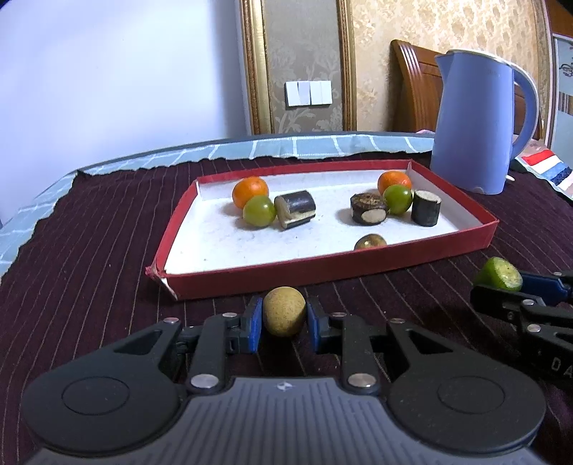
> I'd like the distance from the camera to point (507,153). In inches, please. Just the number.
12.3
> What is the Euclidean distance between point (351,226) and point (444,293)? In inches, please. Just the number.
4.7
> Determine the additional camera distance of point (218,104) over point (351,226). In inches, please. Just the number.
23.4
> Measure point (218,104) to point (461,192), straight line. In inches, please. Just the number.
34.0
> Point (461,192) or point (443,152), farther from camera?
point (443,152)
